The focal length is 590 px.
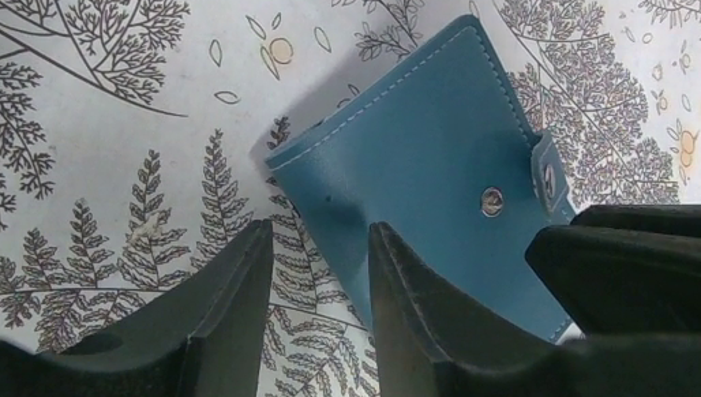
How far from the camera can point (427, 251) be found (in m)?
0.17

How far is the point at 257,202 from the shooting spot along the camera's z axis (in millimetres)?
161

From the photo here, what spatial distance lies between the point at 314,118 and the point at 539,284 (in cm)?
8.9

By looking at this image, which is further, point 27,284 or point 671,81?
point 671,81

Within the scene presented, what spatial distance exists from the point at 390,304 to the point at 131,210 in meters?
0.07

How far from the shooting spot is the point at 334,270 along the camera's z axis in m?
0.16

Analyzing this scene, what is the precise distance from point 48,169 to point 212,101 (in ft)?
0.14

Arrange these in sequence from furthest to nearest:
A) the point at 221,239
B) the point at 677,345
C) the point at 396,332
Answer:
the point at 221,239 → the point at 396,332 → the point at 677,345

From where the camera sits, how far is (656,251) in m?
0.12

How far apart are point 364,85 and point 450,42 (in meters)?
0.03

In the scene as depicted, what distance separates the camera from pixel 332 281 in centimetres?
17.3

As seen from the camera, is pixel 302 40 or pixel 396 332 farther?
pixel 302 40

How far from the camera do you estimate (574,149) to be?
0.23 meters

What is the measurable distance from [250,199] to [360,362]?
60mm

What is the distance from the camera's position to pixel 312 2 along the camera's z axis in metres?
0.17

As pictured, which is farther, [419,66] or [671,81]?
[671,81]

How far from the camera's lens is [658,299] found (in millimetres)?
128

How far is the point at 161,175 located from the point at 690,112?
24.1 cm

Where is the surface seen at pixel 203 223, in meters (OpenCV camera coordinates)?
(-0.038, 0.006, 0.153)

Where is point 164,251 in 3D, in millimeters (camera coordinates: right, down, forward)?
(-47, 13, 148)

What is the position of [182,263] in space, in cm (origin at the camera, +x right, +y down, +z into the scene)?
(-4.3, 1.7, 15.0)

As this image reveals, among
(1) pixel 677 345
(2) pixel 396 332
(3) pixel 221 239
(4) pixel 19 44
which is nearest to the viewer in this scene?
(1) pixel 677 345

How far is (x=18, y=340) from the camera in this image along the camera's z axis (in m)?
0.13
